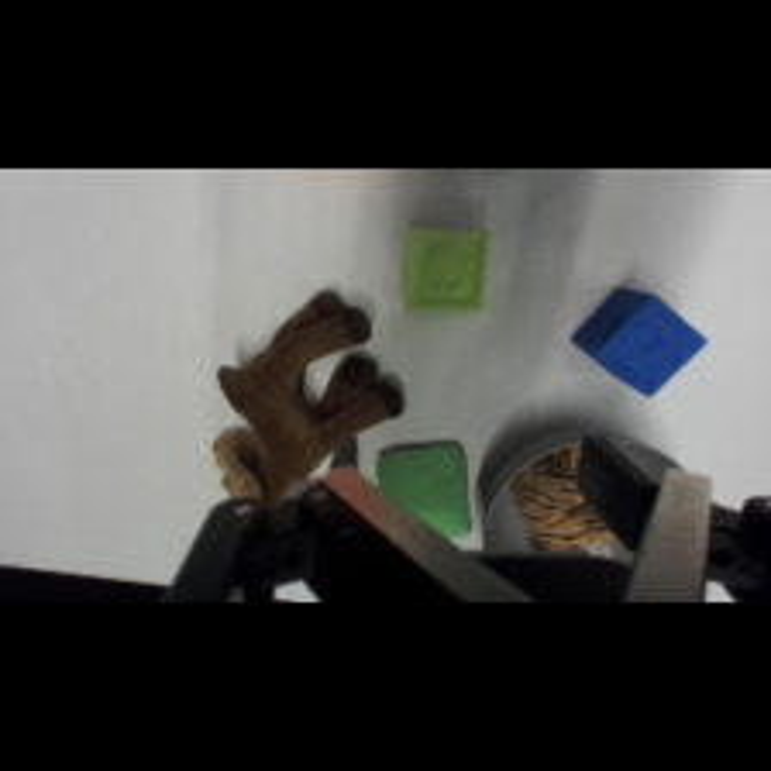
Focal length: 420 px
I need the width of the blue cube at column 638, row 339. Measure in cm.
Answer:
Something like 6.9 cm.
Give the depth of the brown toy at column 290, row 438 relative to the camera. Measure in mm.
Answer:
The depth is 336 mm.
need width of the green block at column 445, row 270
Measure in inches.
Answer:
2.2 in wide.
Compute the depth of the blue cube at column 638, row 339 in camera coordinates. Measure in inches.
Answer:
Its depth is about 11.7 in.
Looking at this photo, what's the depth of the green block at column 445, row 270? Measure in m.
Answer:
Roughly 0.293 m.
